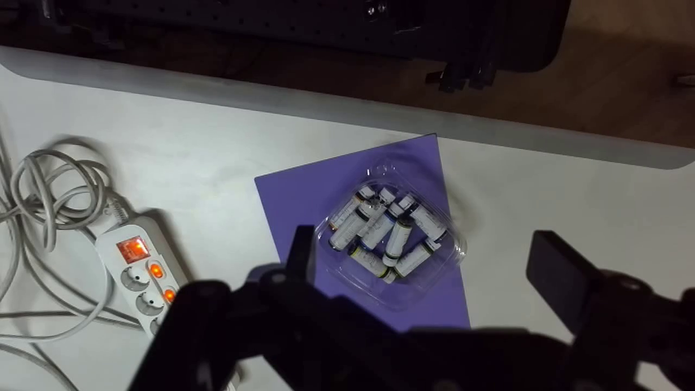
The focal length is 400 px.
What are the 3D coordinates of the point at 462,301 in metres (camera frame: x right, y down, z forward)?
(0.178, 0.163, 0.625)

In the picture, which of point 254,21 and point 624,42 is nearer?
point 254,21

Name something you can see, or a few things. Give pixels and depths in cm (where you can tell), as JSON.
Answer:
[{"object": "clear tub", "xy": [401, 296]}, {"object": "white plastic strip", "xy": [152, 285], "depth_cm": 55.3}, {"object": "counter", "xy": [212, 180], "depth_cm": 55.4}]

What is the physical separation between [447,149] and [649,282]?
0.401 m

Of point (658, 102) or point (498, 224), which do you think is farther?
point (658, 102)

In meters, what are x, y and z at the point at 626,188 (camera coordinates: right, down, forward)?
(0.408, -0.013, 0.587)

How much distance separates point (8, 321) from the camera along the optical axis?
598 mm

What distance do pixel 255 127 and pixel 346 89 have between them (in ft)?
2.831

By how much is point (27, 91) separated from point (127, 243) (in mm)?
231

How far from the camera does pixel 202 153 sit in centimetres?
54.3

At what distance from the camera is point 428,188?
56.8 centimetres

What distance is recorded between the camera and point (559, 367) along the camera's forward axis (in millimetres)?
76

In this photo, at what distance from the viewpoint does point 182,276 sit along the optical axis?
579 mm

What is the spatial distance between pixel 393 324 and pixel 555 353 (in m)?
0.567

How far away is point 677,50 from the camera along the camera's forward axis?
136.8 centimetres

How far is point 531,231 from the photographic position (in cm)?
59.8

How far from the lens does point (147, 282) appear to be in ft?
1.860

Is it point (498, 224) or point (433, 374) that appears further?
point (498, 224)
